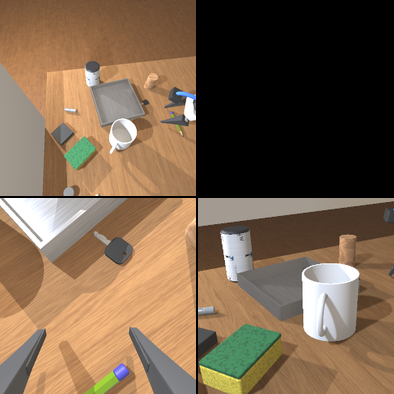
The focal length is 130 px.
Input: Report the depth value at the key at pixel (115,248). Measure in millimetres. Just the number.
Output: 144
Input: Report the depth value at pixel (155,383). Measure in millimetres. Just the number.
Output: 78
Input: Report the depth value at pixel (49,340). Measure in millimetres. Just the number.
Output: 131
Input: Report the depth value at pixel (119,322). Measure in millimetres. Just the number.
Output: 135
Input: Report the depth value at pixel (29,326). Measure in millimetres. Just the number.
Output: 133
Input: Report the depth value at pixel (121,328). Measure in millimetres. Just the number.
Output: 134
